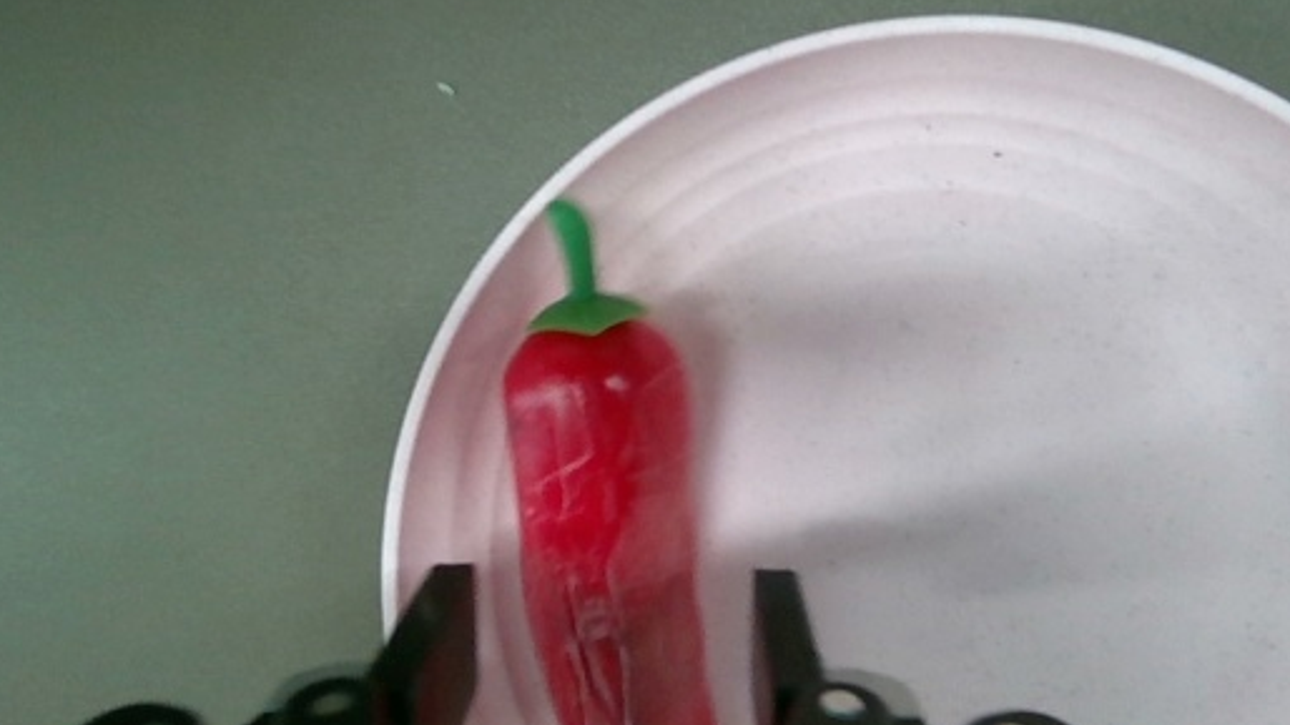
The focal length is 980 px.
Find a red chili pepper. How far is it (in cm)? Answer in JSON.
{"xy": [606, 502], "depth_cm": 16.2}
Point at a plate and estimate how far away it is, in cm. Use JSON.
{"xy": [1067, 395], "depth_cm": 17.4}
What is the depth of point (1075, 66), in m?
0.16
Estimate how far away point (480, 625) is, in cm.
18.1
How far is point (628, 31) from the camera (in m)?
0.20
